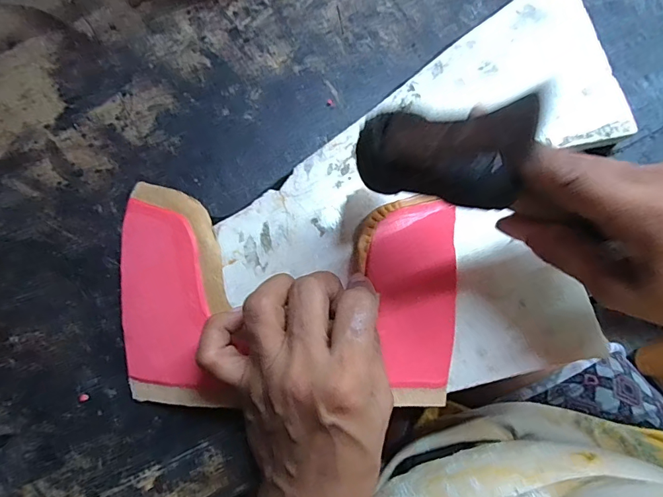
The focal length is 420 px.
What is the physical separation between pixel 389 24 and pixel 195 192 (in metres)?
0.201

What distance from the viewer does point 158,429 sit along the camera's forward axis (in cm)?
25.4

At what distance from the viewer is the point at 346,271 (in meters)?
0.262

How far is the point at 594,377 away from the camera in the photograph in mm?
327

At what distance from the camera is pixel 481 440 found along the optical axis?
1.012ft

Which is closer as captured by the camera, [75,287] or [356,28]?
[75,287]

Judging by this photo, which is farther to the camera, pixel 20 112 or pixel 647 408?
pixel 647 408

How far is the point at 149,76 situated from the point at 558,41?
11.86 inches

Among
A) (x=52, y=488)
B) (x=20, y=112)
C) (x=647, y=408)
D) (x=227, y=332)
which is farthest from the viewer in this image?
(x=647, y=408)

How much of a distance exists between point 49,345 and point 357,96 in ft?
0.885

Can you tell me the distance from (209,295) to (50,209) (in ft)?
0.438

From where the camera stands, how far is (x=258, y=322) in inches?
7.95

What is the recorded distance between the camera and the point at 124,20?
32.0 cm

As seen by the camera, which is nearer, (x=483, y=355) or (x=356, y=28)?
(x=483, y=355)

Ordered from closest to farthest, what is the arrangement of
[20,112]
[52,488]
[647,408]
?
[52,488]
[20,112]
[647,408]

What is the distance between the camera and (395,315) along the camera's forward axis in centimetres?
25.6

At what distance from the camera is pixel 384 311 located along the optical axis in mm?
255

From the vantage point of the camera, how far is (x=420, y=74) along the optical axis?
300mm

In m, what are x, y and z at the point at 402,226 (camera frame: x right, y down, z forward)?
(0.044, -0.014, 0.268)

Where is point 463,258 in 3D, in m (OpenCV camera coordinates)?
(0.083, 0.006, 0.271)

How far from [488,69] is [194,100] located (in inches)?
8.41

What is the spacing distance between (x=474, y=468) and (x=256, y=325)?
154mm

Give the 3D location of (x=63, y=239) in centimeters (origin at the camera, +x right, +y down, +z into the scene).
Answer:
(-17.9, -0.6, 27.8)
